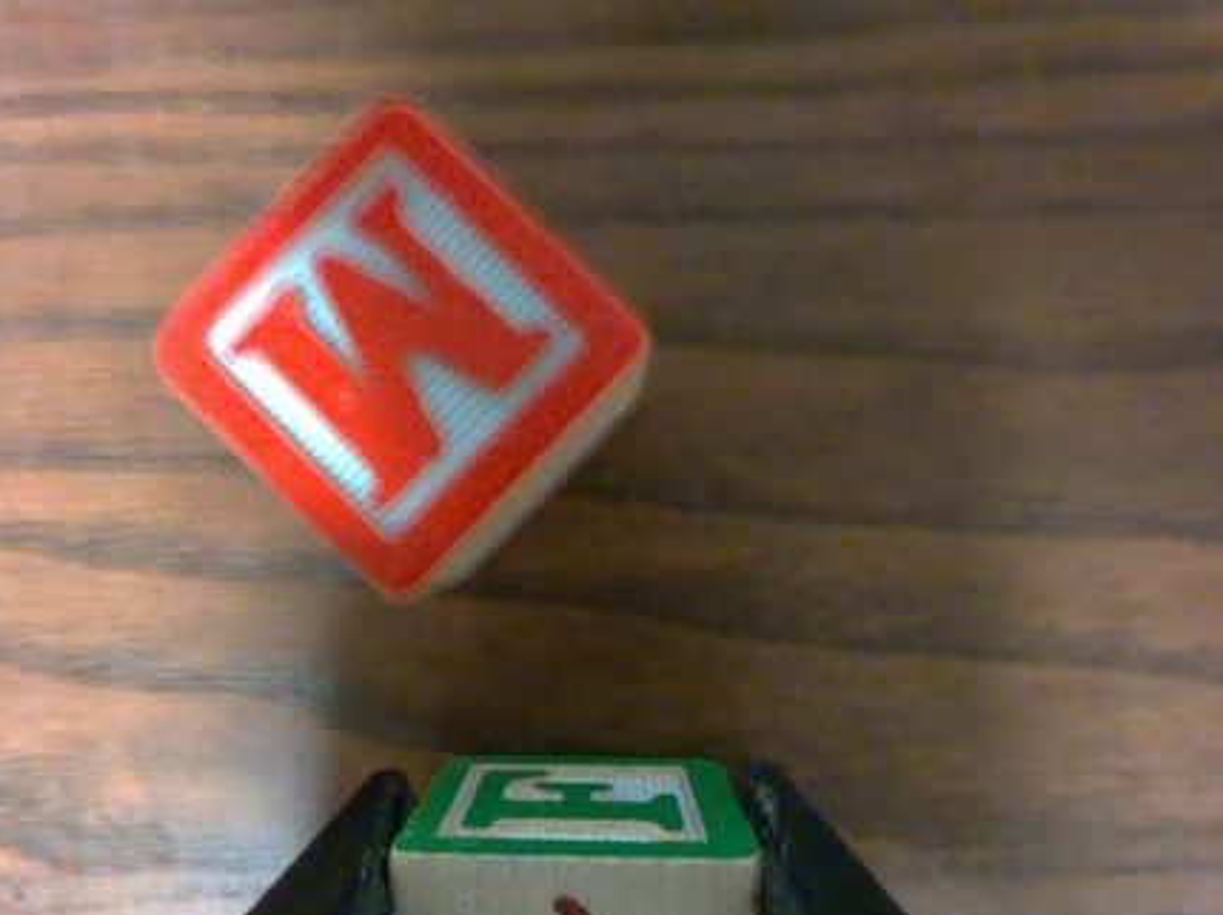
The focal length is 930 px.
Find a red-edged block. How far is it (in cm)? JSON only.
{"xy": [400, 346], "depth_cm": 7.4}
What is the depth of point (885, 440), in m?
0.10
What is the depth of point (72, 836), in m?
0.11
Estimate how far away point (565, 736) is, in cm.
10.3
